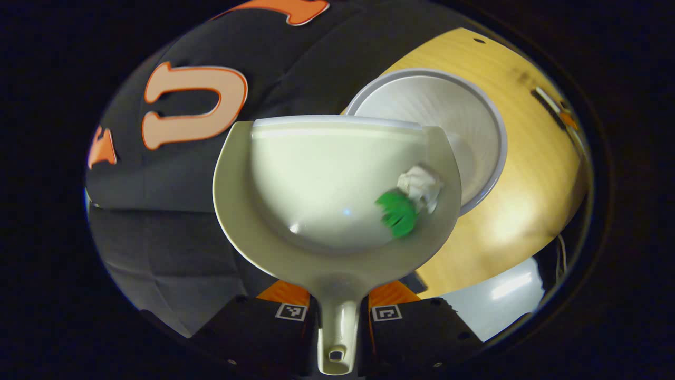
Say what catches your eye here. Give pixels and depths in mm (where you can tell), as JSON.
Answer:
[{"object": "dustpan", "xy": [327, 179], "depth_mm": 139}, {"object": "garbage bin", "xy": [474, 116]}]

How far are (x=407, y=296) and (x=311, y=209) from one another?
0.350ft

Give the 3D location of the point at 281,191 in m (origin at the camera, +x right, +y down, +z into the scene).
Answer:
(-0.049, 0.000, 0.140)

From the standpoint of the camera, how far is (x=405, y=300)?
0.231 feet

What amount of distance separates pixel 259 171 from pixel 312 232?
7.8cm

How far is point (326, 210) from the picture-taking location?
140 millimetres

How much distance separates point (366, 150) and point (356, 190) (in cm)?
3.9

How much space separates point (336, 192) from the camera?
0.459 feet

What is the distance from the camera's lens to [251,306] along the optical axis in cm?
5.5

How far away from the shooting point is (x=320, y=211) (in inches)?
5.53

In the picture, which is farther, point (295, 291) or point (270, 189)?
point (270, 189)

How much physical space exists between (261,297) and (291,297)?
0.059 feet

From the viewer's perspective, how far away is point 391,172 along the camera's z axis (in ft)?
0.453

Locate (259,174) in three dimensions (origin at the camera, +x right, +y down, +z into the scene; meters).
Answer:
(-0.070, -0.017, 0.139)

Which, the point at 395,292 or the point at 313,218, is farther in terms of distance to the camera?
the point at 313,218

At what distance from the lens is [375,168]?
5.43 inches

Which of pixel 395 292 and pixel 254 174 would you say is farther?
pixel 254 174

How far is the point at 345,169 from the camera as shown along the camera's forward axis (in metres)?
0.138
